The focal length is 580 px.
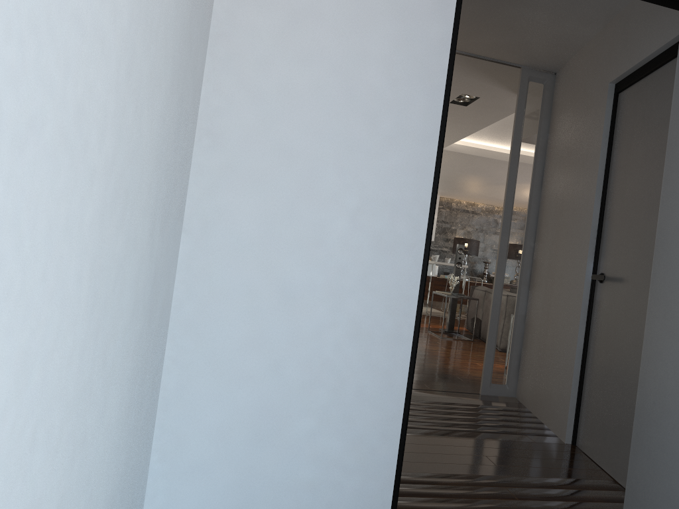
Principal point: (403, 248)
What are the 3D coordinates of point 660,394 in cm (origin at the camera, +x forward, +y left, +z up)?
(206, -91, -51)

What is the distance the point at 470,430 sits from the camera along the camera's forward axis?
11.0 ft

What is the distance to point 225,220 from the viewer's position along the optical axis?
180cm

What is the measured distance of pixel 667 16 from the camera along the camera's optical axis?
2778mm

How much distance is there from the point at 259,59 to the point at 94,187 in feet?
3.78

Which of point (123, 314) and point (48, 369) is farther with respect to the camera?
point (123, 314)

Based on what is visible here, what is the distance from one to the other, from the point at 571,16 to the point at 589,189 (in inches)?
41.1

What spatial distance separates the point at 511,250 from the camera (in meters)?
4.43

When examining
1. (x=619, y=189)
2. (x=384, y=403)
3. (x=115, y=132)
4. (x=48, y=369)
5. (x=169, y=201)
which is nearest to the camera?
(x=48, y=369)

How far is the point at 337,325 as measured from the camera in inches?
74.2

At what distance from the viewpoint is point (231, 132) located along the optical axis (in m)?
1.80

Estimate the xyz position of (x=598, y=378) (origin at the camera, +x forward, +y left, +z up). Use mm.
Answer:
(3133, -1045, -695)

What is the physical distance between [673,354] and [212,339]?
1.53 m

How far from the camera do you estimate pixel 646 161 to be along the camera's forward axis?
2.91 meters

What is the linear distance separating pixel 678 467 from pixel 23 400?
1.90 metres

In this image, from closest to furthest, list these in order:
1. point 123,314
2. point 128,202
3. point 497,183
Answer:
point 128,202
point 123,314
point 497,183

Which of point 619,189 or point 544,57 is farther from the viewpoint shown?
point 544,57

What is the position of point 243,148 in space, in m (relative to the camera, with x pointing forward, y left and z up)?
(1.81, 0.50, 0.31)

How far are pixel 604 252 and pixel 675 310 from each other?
49.7 inches

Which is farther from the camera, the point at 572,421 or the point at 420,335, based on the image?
the point at 420,335

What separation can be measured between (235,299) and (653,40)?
2387mm

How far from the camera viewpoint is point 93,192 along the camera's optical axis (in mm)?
781

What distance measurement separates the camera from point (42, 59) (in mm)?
554
